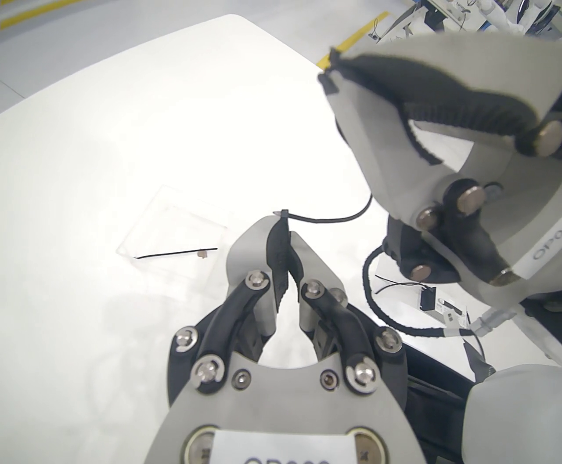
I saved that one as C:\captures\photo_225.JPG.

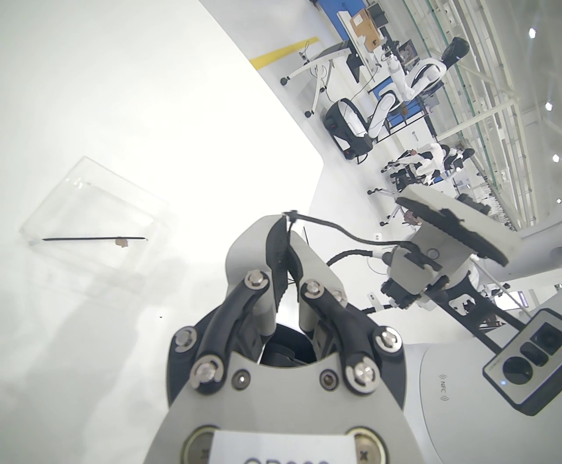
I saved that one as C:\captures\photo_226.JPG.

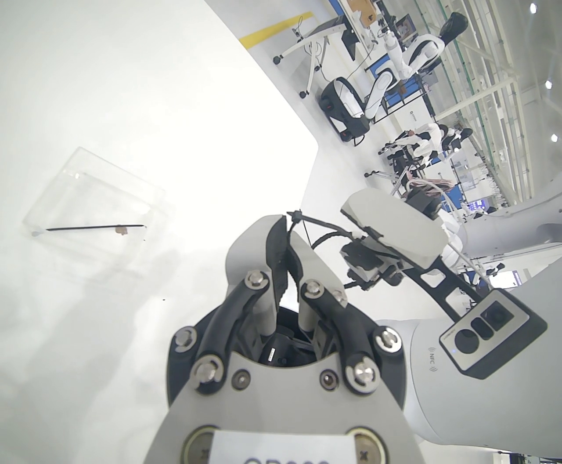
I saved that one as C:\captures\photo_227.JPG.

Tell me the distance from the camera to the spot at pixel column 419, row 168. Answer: About 134.3 in.
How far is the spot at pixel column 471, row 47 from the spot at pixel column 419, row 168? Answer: About 133.1 in.
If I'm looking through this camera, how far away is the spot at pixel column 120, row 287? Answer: About 8.8 in.
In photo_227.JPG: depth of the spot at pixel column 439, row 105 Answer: About 179.1 in.
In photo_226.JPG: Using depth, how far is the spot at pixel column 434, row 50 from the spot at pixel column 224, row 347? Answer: About 255.2 in.
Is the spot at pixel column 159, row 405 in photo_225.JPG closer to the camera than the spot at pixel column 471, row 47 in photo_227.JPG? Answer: Yes.
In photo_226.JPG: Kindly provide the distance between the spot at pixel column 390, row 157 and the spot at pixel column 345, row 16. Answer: About 124.5 in.
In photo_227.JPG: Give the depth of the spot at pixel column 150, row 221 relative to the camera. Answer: About 10.5 in.
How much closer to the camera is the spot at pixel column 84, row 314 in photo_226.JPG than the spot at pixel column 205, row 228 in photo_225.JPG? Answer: 3.6 in.
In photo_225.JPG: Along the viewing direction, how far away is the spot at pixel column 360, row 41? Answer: About 94.5 in.
